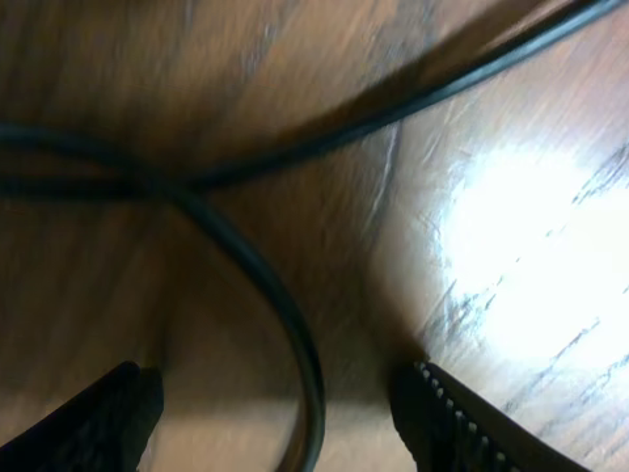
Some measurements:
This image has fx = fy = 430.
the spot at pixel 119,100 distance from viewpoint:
2.9 inches
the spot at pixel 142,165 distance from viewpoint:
3.1 inches
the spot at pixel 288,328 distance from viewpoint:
3.6 inches
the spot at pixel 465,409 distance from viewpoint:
2.9 inches
